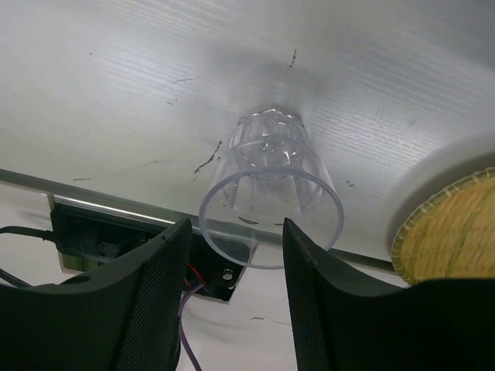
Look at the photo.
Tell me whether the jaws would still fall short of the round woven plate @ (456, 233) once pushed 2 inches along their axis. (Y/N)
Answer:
Y.
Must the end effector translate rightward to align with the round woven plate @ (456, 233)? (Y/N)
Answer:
Y.
